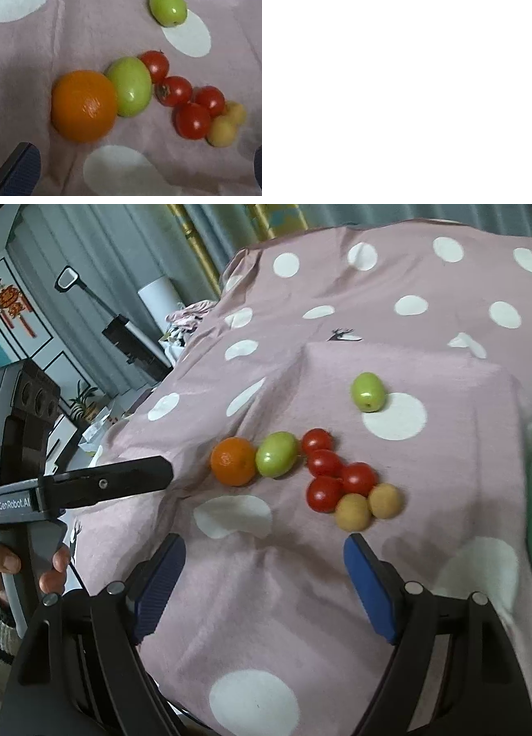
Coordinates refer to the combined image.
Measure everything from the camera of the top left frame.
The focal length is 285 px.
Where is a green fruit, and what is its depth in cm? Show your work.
Pixel: (130, 86)
Endpoints: (122, 58), (139, 113)
Span in pixels = sqrt((139 - 122)^2 + (113 - 58)^2) = 58 px
Real span ≈ 4.3 cm
Distance = focal length * real span / span in pixels = 285 * 4.3 / 58 = 21.1 cm
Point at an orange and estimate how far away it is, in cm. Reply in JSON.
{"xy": [84, 105], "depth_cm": 16.4}
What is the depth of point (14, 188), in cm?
8.4
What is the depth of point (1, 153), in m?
0.141
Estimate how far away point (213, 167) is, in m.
0.227
